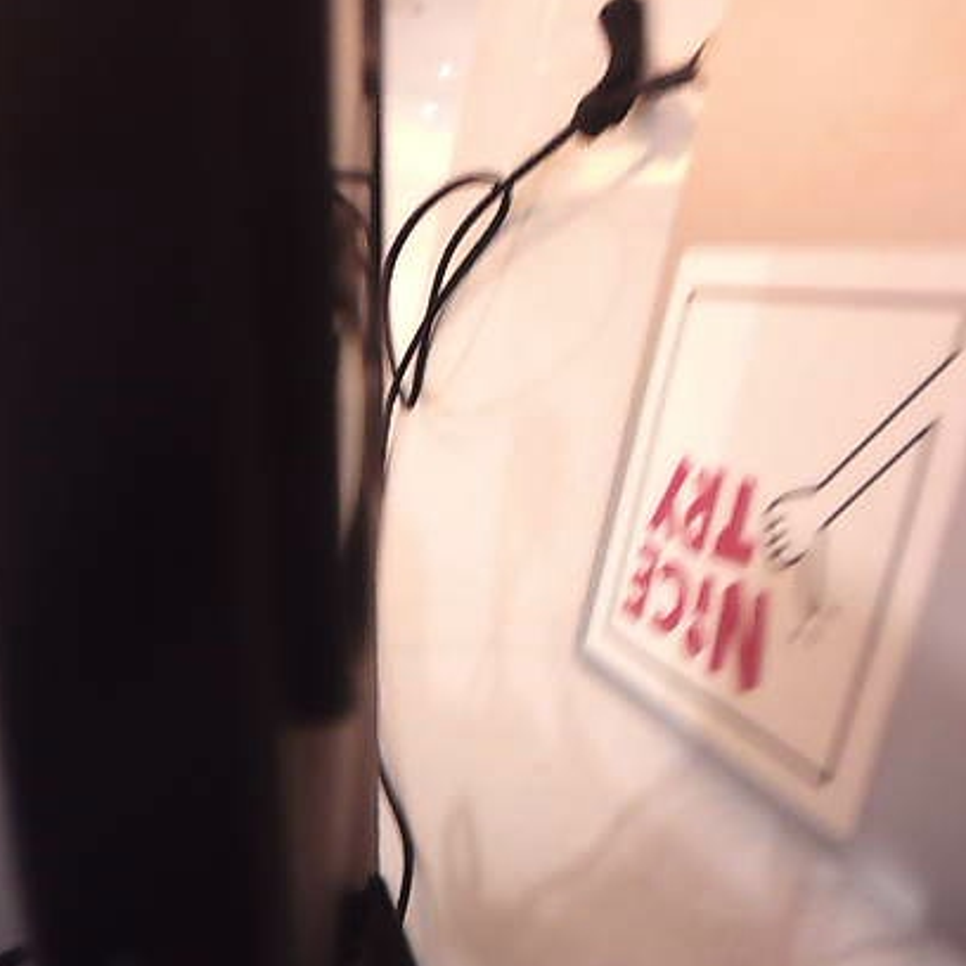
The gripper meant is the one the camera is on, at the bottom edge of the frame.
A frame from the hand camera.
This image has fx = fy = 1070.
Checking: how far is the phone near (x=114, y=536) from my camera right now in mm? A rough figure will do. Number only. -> 60
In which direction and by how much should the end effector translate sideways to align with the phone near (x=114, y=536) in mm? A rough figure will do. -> left by 8
